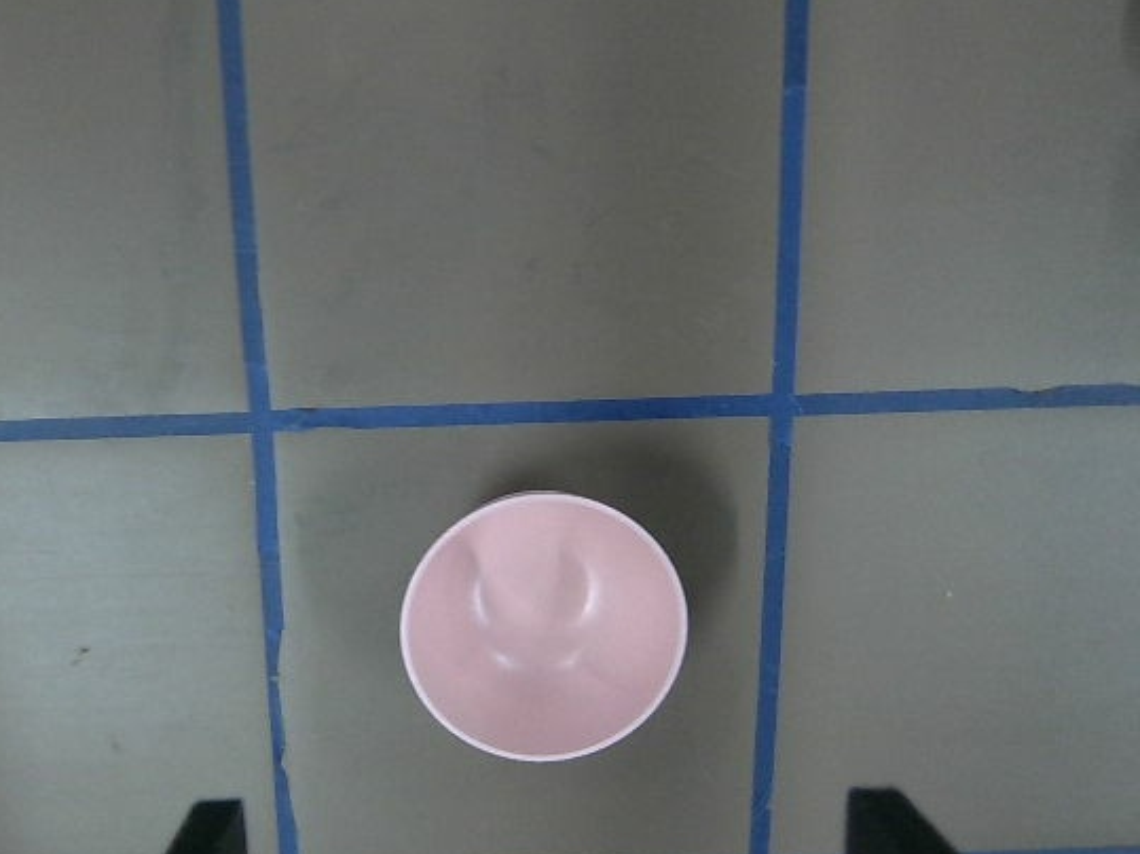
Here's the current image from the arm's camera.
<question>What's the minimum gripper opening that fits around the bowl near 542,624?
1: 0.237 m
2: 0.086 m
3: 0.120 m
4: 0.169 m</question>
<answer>3: 0.120 m</answer>
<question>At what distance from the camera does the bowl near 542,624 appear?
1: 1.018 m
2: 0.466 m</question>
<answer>2: 0.466 m</answer>
